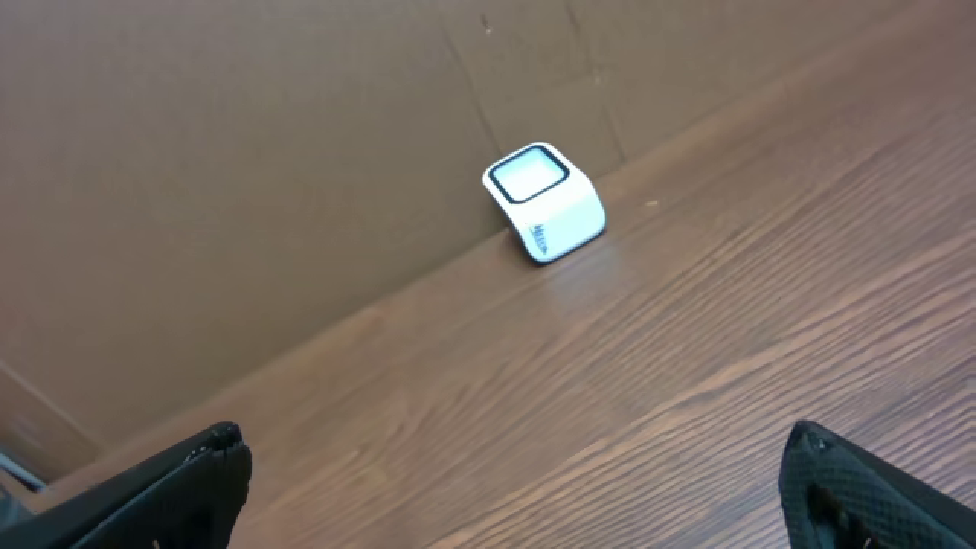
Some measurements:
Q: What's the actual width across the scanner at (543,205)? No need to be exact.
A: 9 cm
